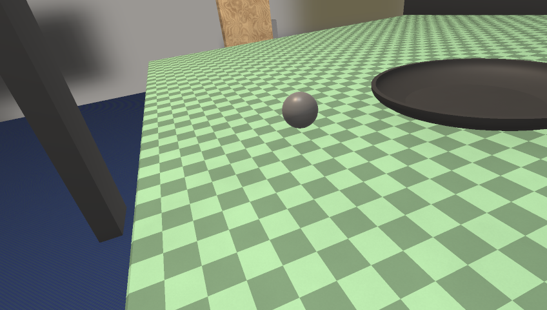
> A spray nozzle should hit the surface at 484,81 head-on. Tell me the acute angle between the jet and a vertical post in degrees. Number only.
16
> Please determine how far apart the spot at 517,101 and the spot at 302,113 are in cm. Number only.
20.9
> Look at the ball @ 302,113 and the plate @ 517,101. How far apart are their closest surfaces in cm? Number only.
5.9
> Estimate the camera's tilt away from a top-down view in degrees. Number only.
61
